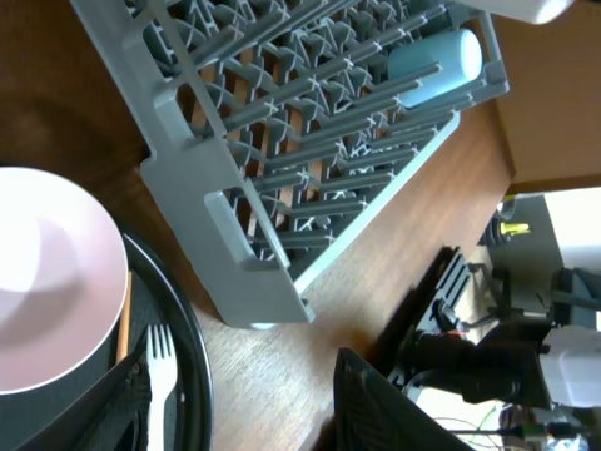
The off-center distance of the white bowl near column 0, row 281 from the gripper centerline is 150 millimetres left.
Seen from the camera, the white bowl near column 0, row 281 lies at a depth of 249 millimetres.
